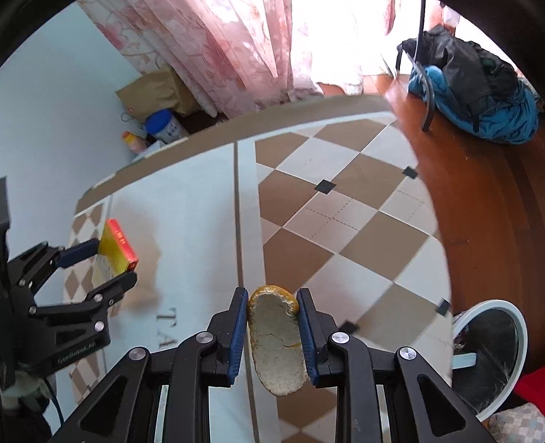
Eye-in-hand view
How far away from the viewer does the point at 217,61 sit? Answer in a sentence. I'd estimate 0.552m.
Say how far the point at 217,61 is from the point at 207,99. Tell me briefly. Estimated: 0.295m.
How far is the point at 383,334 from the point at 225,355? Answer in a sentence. I get 0.130m.
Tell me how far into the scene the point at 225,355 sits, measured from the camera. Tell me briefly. 0.069m from the camera.
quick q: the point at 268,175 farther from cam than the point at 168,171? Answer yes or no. No.
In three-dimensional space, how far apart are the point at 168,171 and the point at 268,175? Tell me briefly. Just about 0.139m.
